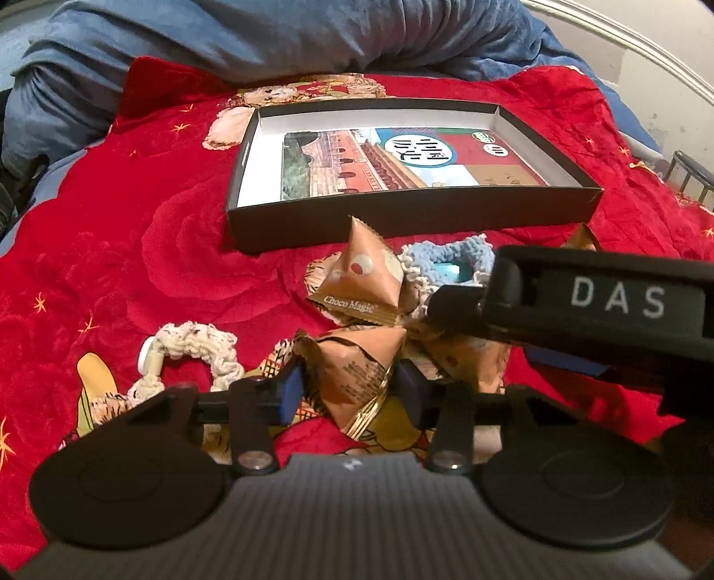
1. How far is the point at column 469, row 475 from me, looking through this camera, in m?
About 0.057 m.
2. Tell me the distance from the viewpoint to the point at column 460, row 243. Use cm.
About 21.0 cm.
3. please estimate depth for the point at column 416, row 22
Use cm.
About 49.8 cm.
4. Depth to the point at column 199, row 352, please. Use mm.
About 160 mm.
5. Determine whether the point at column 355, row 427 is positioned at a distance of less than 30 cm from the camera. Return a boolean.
True
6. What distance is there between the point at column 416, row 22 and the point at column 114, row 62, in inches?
About 22.2 in.
